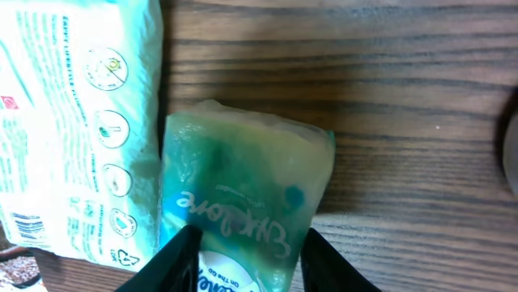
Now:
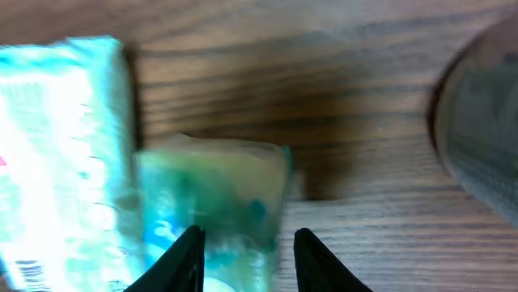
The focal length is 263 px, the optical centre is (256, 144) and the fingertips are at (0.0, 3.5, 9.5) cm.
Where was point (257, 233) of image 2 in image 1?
[289, 223]
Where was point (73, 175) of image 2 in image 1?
[88, 129]
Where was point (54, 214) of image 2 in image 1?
[61, 170]
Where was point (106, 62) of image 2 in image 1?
[145, 6]
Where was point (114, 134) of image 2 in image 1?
[141, 89]
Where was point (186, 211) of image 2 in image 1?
[214, 185]
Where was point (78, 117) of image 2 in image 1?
[103, 62]
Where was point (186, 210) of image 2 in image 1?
[214, 185]
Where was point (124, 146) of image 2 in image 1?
[148, 105]
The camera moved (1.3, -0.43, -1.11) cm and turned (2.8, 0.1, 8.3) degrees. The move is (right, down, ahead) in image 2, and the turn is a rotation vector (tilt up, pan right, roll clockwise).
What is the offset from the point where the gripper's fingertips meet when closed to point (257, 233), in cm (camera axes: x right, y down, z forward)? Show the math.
Match in image 1: (289, 223)
Lens distortion: small
Corrected for the turn = (289, 223) rotated by (-2.8, -0.1, -8.3) degrees = (301, 231)
Shift in x = 301 − 257 = 44 px
Pixels from centre = 301 − 256 = 45 px
Depth = (focal length × move right − pixels from centre × move ahead) ÷ shift = (263 × 1.3 − 45 × (-1.11)) ÷ 44 = (341.9 − (-49.95)) ÷ 44 = 391.85 ÷ 44 = 8.9 cm
Right of the camera = (x − centre x) × depth ÷ focal length = (257 − 256) × 8.9 ÷ 263 = 0.0 cm
Down from the camera = (y − centre y) × depth ÷ focal length = (233 − 144) × 8.9 ÷ 263 = 3.0 cm
Offset = (right, down, depth) − fingertips = (0.0, 3.0, 8.9) − (0.0, 3.5, 9.5) = (0.0, -0.5, -0.6) cm
If I closed now, would that point be between the fingertips? yes
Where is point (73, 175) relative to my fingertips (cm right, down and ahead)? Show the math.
Match in image 1: (88, 129)
Lens distortion: small
Corrected for the turn = (88, 129) rotated by (-2.8, -0.1, -8.3) degrees = (88, 166)
Shift in x = 88 − 73 = 15 px
Pixels from centre = 88 − 256 = -168 px
Depth = (focal length × move right − pixels from centre × move ahead) ÷ shift = (263 × 1.3 − (-168) × (-1.11)) ÷ 15 = (341.9 − 186.48) ÷ 15 = 155.42 ÷ 15 = 10.4 cm
Right of the camera = (x − centre x) × depth ÷ focal length = (73 − 256) × 10.4 ÷ 263 = -7.2 cm
Down from the camera = (y − centre y) × depth ÷ focal length = (175 − 144) × 10.4 ÷ 263 = 1.2 cm
Offset = (right, down, depth) − fingertips = (-7.2, 1.2, 10.4) − (0.0, 3.5, 9.5) = (-7.2, -2.3, 0.9) cm
If I closed now, would that point be between the fingertips? no
